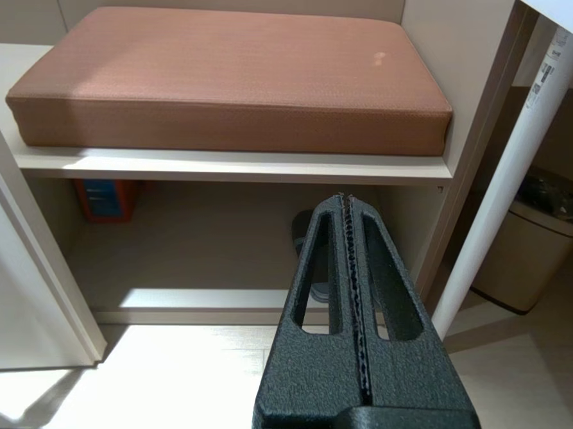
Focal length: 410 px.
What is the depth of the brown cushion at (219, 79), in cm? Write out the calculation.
True span ≈ 66.0 cm
Edge pixels: (25, 74), (436, 85)
Span in pixels = √((436 - 25)² + (85 - 74)²) = 411 px
Distance = focal length · true span / span in pixels = 410 · 66.0 / 411 = 65.8 cm
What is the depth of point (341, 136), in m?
0.666
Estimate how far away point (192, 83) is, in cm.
64.9
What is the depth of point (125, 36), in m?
0.767
